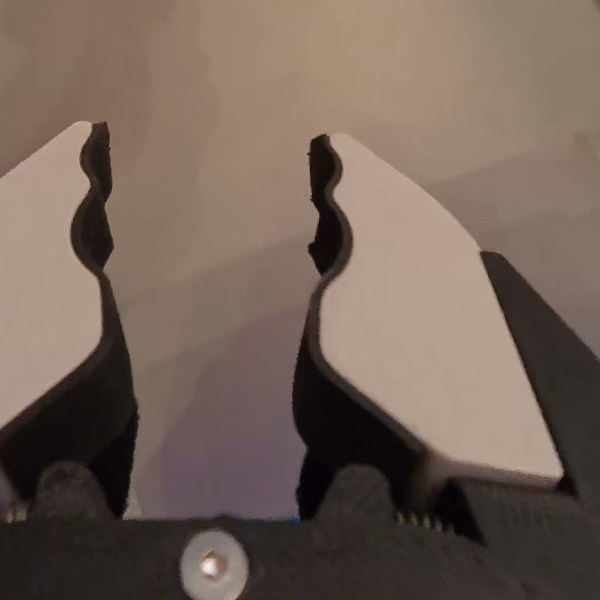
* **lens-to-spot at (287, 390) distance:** 314mm
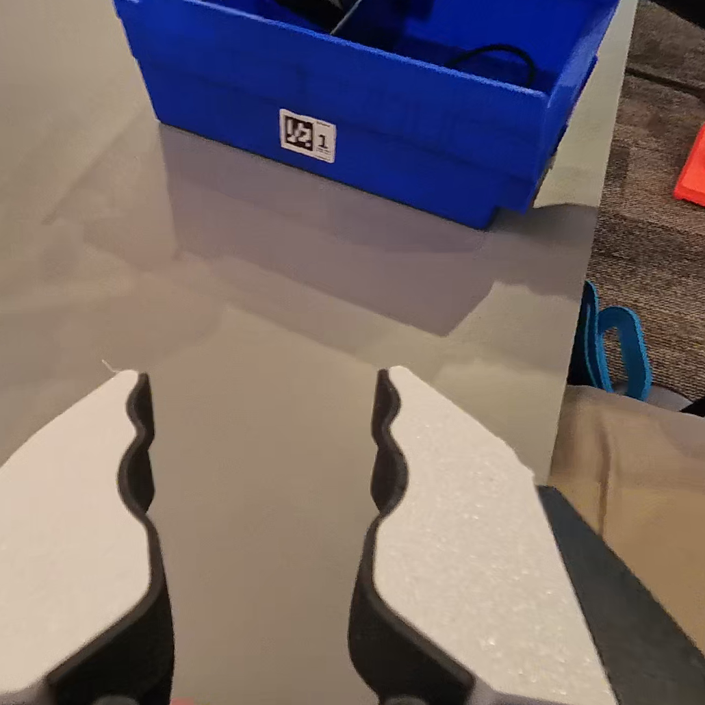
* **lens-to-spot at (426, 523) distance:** 83mm
